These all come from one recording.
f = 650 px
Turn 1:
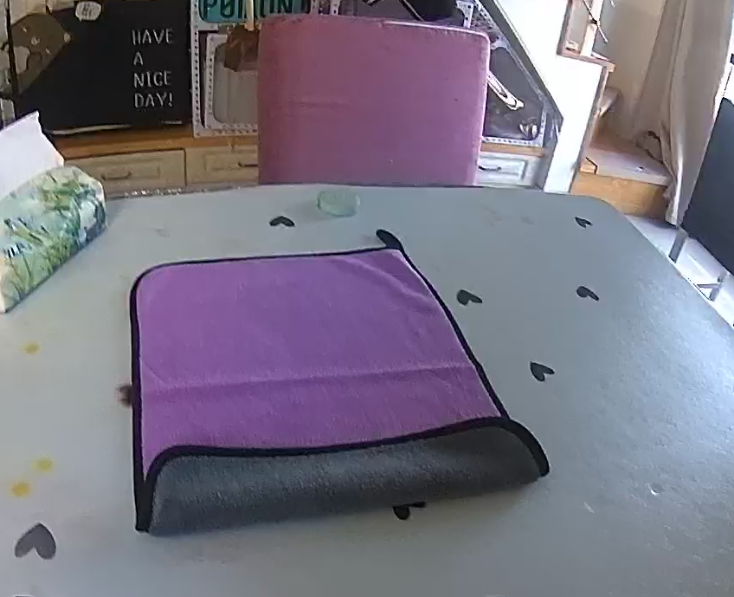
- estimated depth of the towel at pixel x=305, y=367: 53 cm
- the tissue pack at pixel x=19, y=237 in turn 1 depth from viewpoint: 54 cm
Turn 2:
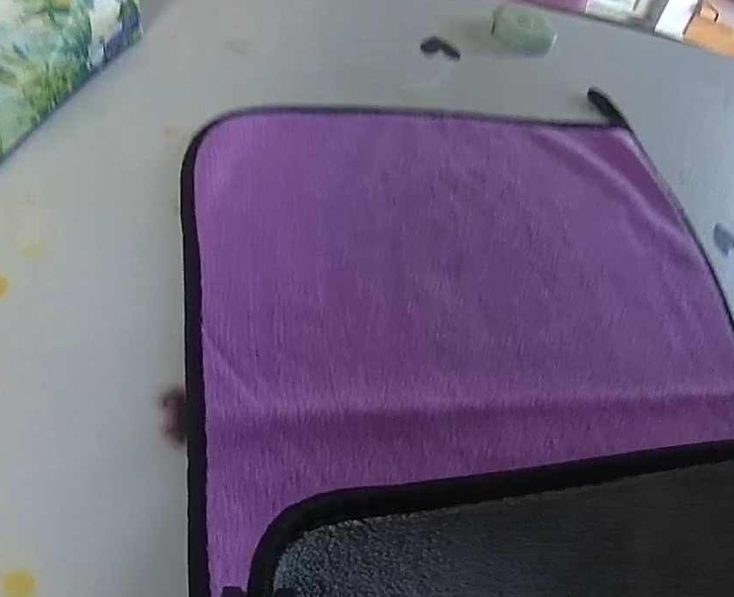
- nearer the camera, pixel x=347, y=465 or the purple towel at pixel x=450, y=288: Pixel x=347, y=465
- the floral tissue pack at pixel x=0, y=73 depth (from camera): 27 cm
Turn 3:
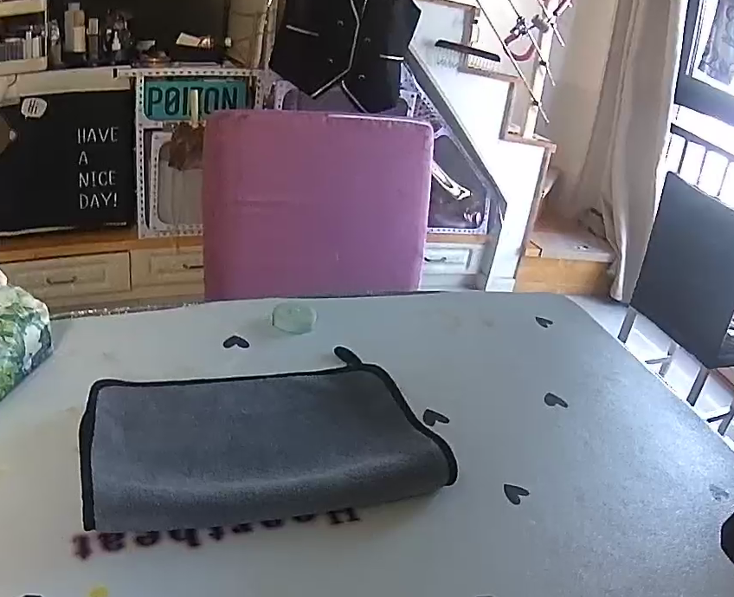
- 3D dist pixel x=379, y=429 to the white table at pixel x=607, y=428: 28 cm
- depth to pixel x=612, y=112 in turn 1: 309 cm
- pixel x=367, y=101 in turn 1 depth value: 201 cm
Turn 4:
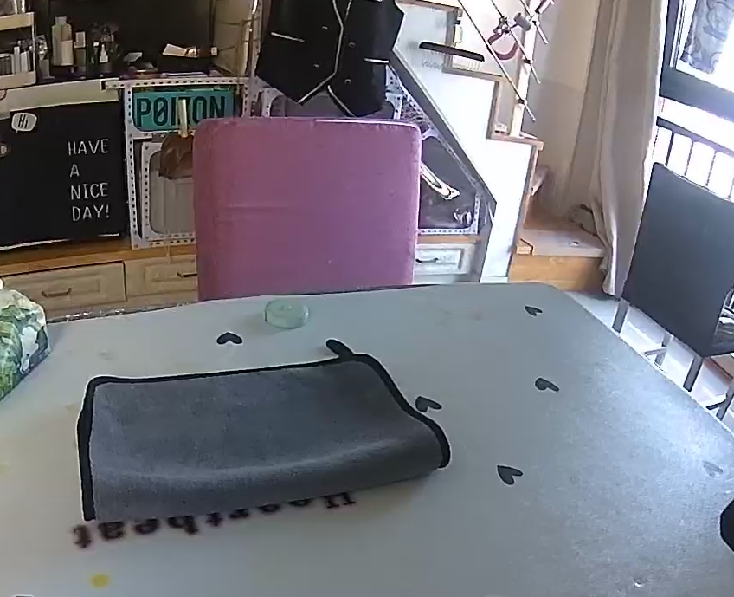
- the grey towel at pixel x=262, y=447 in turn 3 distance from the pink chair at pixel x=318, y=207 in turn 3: 159 cm
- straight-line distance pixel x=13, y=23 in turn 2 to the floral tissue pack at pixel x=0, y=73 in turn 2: 3 cm
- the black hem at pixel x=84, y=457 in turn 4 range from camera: 46 cm
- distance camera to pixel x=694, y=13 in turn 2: 208 cm
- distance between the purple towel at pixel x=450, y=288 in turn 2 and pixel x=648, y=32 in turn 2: 42 cm
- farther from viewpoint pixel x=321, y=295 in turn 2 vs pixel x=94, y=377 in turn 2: Pixel x=321, y=295 in turn 2
